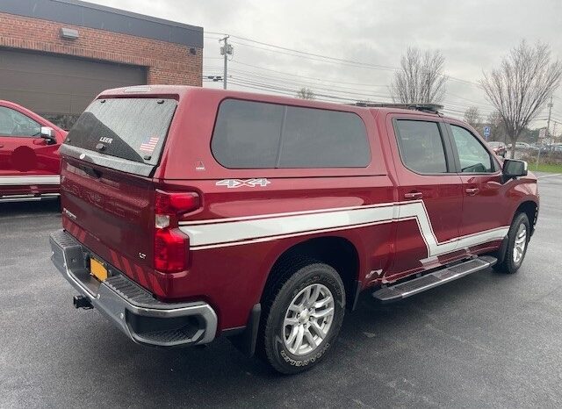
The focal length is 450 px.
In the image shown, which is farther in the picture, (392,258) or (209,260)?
(392,258)

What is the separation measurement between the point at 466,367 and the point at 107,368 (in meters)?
2.55

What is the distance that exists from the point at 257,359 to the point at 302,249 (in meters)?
0.89

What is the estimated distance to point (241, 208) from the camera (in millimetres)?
2553

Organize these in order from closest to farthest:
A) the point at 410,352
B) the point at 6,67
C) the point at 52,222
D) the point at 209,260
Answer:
the point at 209,260 < the point at 410,352 < the point at 52,222 < the point at 6,67

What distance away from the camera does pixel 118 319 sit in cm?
251

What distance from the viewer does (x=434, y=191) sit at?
12.6 ft

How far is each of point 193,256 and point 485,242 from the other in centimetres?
357

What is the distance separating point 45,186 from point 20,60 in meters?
7.54

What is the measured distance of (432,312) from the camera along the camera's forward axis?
14.0 ft

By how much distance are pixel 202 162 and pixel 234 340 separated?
3.90ft

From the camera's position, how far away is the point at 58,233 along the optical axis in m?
3.58

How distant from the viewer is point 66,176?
11.2 ft

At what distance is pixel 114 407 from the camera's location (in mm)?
2646

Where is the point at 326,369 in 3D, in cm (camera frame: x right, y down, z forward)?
(32, 117, 320)

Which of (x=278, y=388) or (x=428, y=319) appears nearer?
(x=278, y=388)

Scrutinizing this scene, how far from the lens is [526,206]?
552 centimetres

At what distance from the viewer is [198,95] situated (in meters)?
2.53

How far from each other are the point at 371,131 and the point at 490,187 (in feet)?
6.15

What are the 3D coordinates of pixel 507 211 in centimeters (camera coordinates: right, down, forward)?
(252, 8, 498)

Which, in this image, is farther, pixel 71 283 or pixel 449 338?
pixel 449 338

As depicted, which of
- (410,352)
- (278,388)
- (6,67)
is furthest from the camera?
(6,67)

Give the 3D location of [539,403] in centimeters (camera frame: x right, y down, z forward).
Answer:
(167, 128, 289)
